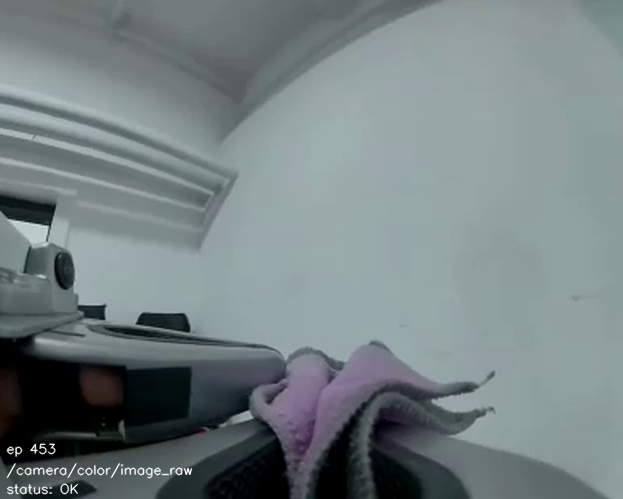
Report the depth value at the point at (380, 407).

7.1 cm

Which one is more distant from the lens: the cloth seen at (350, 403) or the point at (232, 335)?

the point at (232, 335)

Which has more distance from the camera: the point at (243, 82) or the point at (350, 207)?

the point at (243, 82)

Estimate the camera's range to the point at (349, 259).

89.4 cm

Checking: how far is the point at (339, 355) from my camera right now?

80.5 cm

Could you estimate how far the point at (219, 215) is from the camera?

167.4 cm

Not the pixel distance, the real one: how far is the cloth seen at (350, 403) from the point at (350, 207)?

91.2 cm

